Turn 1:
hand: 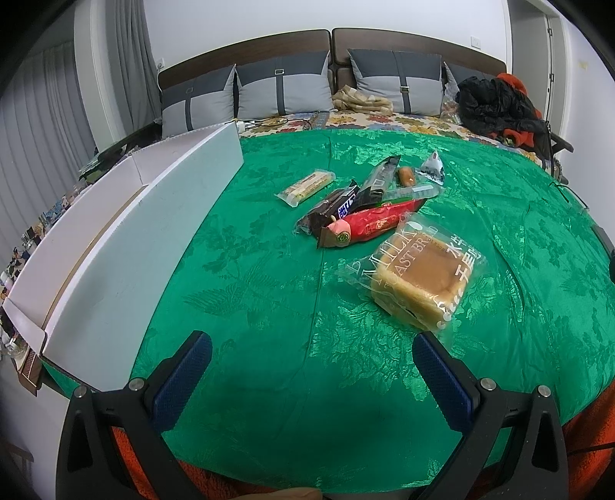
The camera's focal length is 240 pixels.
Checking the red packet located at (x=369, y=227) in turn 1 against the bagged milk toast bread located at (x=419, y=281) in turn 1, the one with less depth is the bagged milk toast bread.
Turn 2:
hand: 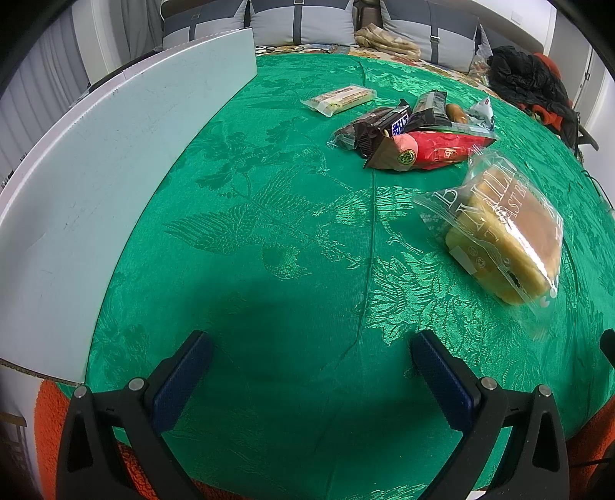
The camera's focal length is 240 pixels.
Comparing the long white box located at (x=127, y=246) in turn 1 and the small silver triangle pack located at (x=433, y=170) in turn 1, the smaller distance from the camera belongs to the long white box.
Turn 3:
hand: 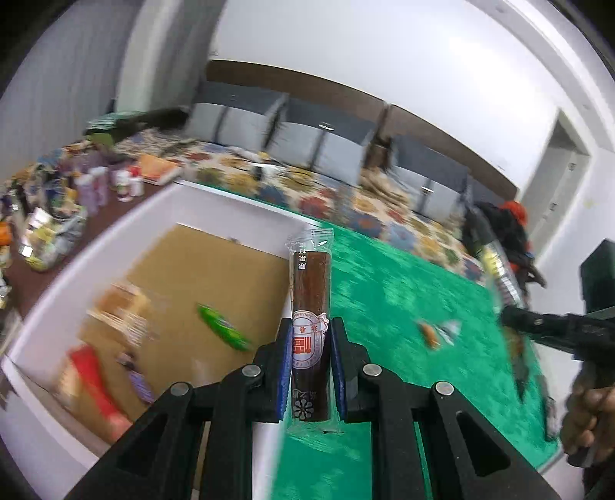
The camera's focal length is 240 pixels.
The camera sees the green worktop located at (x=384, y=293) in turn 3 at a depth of 535 millimeters.
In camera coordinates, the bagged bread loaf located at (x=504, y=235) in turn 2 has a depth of 88 millimeters.
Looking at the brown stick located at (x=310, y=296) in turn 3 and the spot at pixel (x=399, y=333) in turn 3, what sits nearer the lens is the brown stick located at (x=310, y=296) in turn 3.
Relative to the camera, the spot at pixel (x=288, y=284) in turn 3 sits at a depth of 451 millimeters.
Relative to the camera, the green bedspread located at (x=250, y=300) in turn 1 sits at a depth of 220 millimeters.
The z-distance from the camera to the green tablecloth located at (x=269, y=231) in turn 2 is 143 millimeters.
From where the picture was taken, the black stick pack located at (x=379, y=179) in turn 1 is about 302 millimeters away.
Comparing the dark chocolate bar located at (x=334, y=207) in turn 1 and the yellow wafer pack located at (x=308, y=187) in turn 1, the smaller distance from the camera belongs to the dark chocolate bar.
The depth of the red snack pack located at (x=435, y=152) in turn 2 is 149 millimeters.
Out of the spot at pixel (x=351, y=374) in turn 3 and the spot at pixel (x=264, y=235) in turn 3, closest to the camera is the spot at pixel (x=351, y=374) in turn 3.
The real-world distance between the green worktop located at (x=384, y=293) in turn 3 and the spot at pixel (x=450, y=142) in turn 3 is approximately 1361 millimeters.
